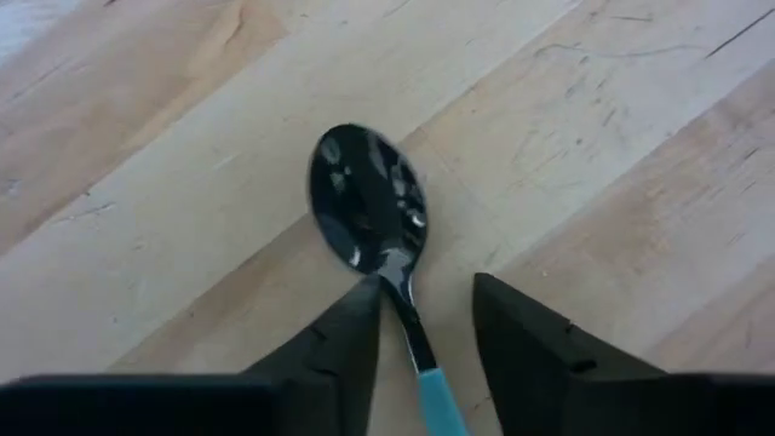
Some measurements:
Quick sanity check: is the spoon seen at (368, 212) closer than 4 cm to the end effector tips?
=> Yes
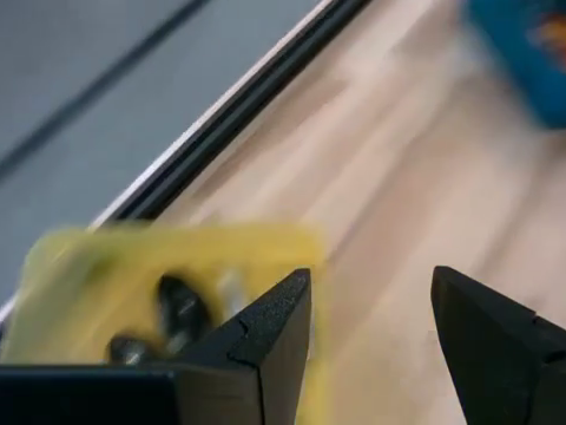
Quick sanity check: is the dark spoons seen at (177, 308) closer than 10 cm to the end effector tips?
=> No
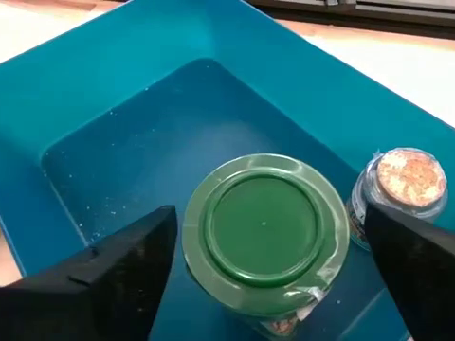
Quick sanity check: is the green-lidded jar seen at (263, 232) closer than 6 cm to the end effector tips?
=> Yes
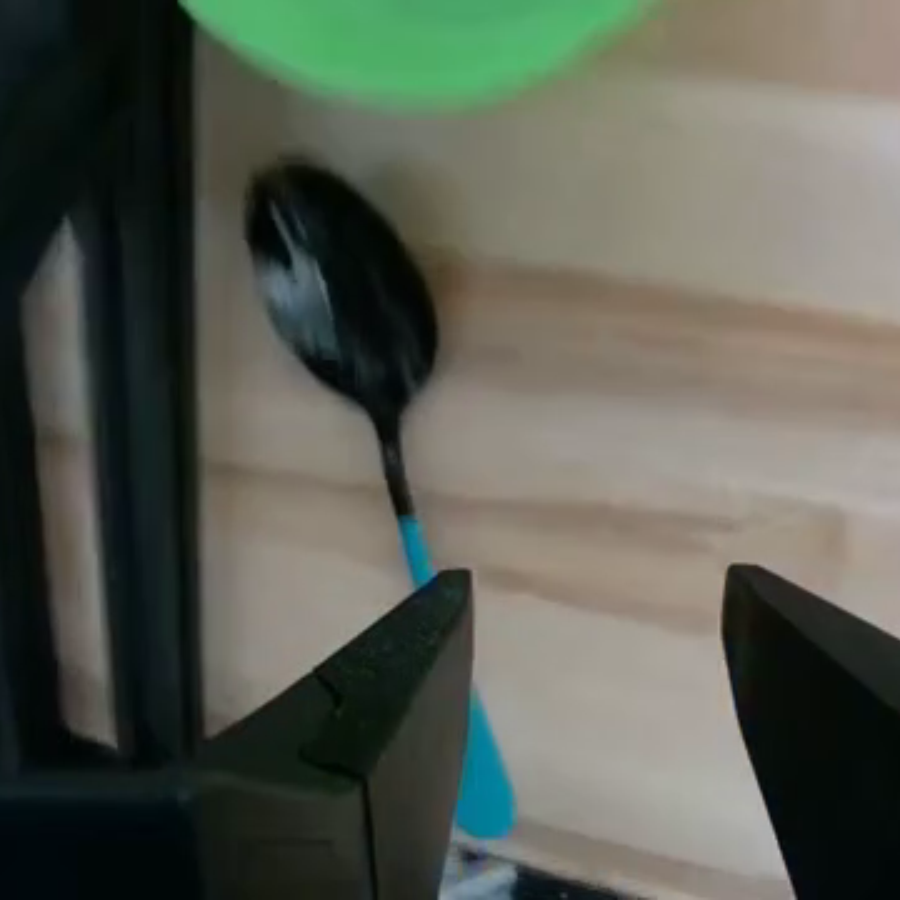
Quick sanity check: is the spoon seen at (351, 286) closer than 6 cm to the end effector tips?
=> No
